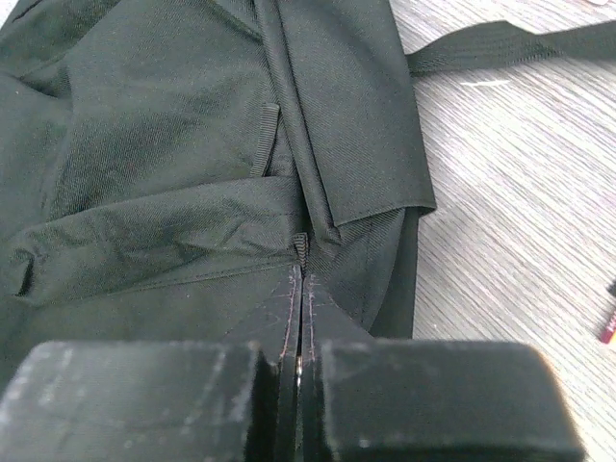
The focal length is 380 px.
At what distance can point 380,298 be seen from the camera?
0.191 metres

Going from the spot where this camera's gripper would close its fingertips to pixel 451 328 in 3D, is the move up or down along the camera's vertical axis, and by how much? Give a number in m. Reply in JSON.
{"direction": "down", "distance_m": 0.038}

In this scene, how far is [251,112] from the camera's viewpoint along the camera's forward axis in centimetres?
23.4

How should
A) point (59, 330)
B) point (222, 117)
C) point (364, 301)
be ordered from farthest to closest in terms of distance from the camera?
point (59, 330) > point (222, 117) > point (364, 301)

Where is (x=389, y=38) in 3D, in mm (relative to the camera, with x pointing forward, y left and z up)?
(204, -43, 105)

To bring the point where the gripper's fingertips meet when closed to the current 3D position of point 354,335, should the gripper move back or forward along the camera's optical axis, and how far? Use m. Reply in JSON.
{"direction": "back", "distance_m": 0.066}

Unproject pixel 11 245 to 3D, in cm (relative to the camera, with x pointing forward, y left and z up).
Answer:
(26.8, 21.4, -1.1)

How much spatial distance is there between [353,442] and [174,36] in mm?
274

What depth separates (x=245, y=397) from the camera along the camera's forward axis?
3.6 cm

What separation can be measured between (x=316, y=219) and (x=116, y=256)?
14.3 cm

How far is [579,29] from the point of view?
0.674 ft

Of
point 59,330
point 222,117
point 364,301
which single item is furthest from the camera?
point 59,330

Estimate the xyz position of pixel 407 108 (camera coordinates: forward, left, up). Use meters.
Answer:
(0.198, -0.052, 0.064)

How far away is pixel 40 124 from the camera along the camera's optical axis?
0.279m

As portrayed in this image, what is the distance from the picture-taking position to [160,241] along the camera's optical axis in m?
0.242

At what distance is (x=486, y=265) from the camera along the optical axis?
211 millimetres

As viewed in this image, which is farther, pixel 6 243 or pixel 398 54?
pixel 6 243

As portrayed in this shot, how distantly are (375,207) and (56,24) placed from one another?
320 mm

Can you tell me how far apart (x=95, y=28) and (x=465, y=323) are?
0.309 metres

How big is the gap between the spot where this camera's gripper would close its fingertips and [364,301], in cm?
5.9

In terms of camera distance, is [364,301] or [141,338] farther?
[141,338]

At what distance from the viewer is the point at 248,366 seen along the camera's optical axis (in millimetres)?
38

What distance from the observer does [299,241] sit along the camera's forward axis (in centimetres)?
21.3

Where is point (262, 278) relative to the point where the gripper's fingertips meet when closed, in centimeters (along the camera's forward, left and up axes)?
(8.4, 2.6, -1.2)

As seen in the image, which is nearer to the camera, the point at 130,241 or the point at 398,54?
the point at 398,54

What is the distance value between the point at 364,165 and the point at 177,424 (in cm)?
17.0

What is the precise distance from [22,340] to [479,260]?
1.132 feet
